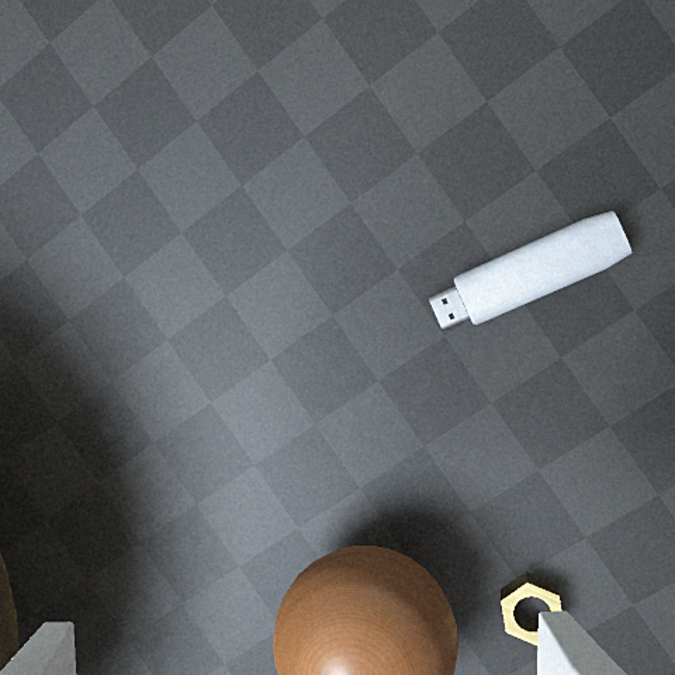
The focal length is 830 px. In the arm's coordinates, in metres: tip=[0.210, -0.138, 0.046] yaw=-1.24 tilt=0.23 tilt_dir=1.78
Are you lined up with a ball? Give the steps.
Ball: pixel (364, 618)
Where the gripper would land: (376, 513)
Gap right in the image ~ 0.002 m
Gap up in the image ~ -0.009 m
Image right, in the arm's axes = (cos(yaw), sin(yaw)) = (cos(-1.24), sin(-1.24)) = (0.325, -0.946)
Image up, in the arm's axes = (-sin(yaw), cos(yaw)) = (0.946, 0.325)
Move = gap right * image right + gap up * image up = 0.002 * (0.325, -0.946) + (-0.009) * (0.946, 0.325) = (-0.008, -0.005) m
Goal = tip + move = (0.210, -0.138) + (-0.008, -0.005) = (0.202, -0.143) m
Length of the move = sqrt((-0.008)**2 + (-0.005)**2) = 0.009 m
Lined up (within 0.02 m)? 0.009 < 0.02, so yes
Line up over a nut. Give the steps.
Nut: pixel (519, 592)
Where the gripper would land: (376, 513)
Gap right in the image ~ 0.033 m
Gap up in the image ~ -0.014 m
Image right, in the arm's axes = (cos(yaw), sin(yaw)) = (cos(-1.24), sin(-1.24)) = (0.325, -0.946)
Image up, in the arm's axes = (-sin(yaw), cos(yaw)) = (0.946, 0.325)
Move = gap right * image right + gap up * image up = 0.033 * (0.325, -0.946) + (-0.014) * (0.946, 0.325) = (-0.003, -0.036) m
Goal = tip + move = (0.210, -0.138) + (-0.003, -0.036) = (0.207, -0.174) m
Length of the move = sqrt((-0.003)**2 + (-0.036)**2) = 0.036 m
Lined up to begin with (within 0.02 m)? 0.036 >= 0.02, so no
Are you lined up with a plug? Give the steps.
Plug: pixel (532, 272)
Where the gripper would land: (376, 513)
Gap right in the image ~ 0.035 m
Gap up in the image ~ 0.058 m
Image right, in the arm's axes = (cos(yaw), sin(yaw)) = (cos(-1.24), sin(-1.24)) = (0.325, -0.946)
Image up, in the arm's axes = (-sin(yaw), cos(yaw)) = (0.946, 0.325)
Move = gap right * image right + gap up * image up = 0.035 * (0.325, -0.946) + 0.058 * (0.946, 0.325) = (0.066, -0.014) m
Goal = tip + move = (0.210, -0.138) + (0.066, -0.014) = (0.276, -0.152) m
Length of the move = sqrt(0.066**2 + (-0.014)**2) = 0.067 m
Lined up (within 0.02 m)? 0.067 >= 0.02, so no
